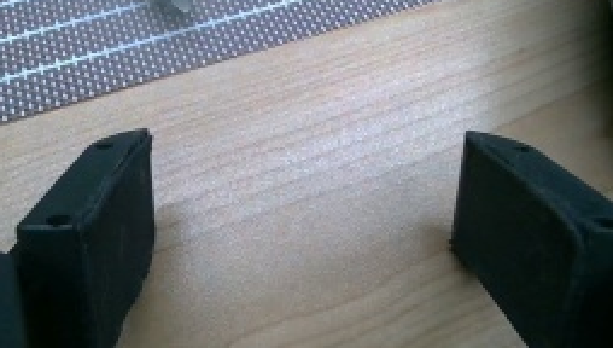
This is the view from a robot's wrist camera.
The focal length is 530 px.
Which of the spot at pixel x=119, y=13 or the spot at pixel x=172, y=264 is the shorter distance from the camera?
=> spot at pixel x=172, y=264
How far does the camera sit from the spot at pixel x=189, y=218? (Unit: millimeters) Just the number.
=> 108
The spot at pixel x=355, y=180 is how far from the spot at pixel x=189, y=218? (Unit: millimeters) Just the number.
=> 37
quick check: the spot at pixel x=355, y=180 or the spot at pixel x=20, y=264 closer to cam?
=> spot at pixel x=20, y=264
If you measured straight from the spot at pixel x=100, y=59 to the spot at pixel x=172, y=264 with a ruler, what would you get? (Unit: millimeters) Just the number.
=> 55
